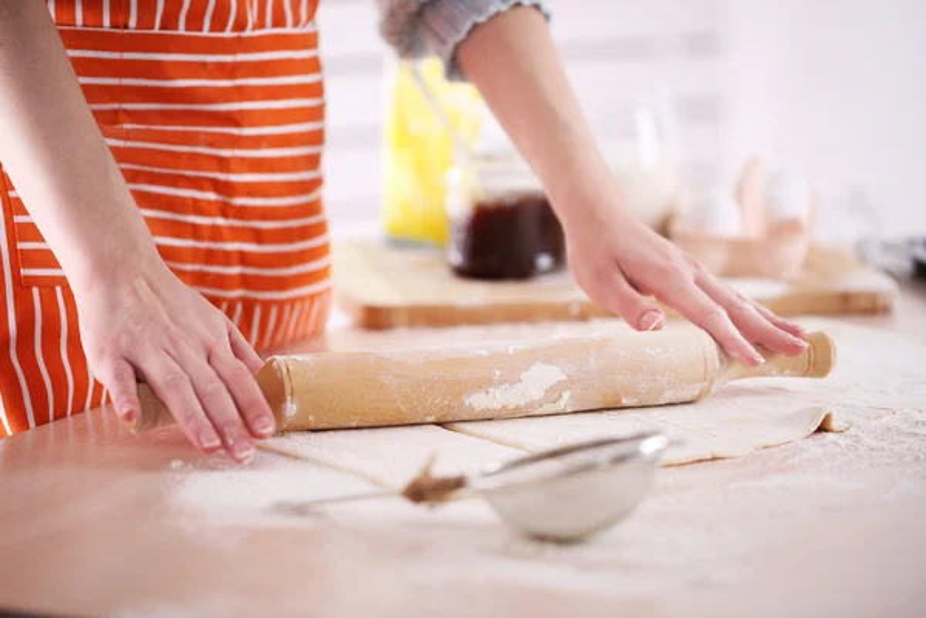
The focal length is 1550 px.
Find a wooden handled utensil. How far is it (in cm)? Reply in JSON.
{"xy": [499, 377], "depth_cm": 92.7}
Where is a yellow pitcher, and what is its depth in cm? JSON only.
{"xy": [423, 147], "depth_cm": 148.9}
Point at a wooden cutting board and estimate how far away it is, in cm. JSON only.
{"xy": [542, 298], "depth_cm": 122.5}
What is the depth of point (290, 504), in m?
0.82
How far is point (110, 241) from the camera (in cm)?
88.7
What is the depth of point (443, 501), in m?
0.81
